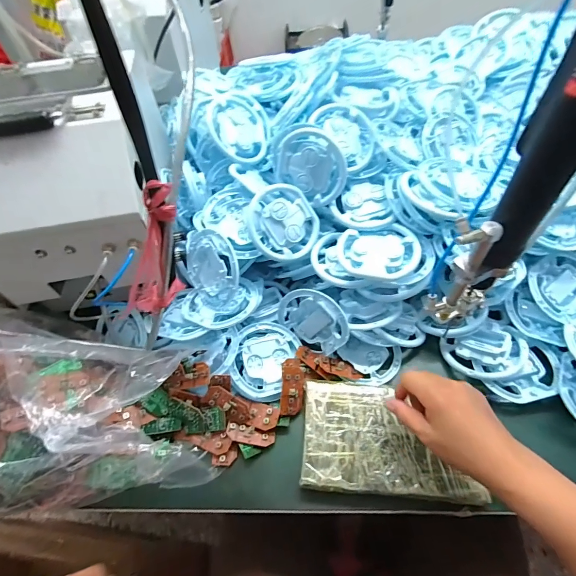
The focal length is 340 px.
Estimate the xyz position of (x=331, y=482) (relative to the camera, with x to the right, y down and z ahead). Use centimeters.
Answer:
(4.9, 21.6, 37.8)

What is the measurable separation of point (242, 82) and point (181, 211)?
0.26 metres

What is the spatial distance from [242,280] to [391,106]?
0.37 metres

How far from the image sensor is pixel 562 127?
0.21 m

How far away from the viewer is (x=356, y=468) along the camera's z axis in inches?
15.15

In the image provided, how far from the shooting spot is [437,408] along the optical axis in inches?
12.71

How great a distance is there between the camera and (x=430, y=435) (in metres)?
0.33

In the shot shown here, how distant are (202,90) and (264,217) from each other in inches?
11.48

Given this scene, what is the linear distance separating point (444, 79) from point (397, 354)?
0.49 metres

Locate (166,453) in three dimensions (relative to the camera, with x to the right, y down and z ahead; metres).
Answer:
(-0.130, 0.178, 0.364)

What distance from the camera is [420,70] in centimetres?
61.3

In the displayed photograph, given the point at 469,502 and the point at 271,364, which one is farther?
the point at 271,364

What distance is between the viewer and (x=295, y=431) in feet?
1.43

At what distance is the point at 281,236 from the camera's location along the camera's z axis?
0.47m

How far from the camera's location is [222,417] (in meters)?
0.42

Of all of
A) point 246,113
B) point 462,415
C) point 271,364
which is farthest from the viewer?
point 246,113

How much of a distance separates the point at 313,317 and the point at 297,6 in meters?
1.92

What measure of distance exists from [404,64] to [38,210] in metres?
0.64

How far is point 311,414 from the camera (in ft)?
1.39

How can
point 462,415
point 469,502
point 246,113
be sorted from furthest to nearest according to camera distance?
1. point 246,113
2. point 469,502
3. point 462,415

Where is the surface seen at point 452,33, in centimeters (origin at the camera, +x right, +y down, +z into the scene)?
(34.6, -53.4, 71.3)

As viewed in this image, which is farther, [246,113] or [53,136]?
[246,113]

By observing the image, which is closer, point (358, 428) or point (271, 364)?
point (358, 428)
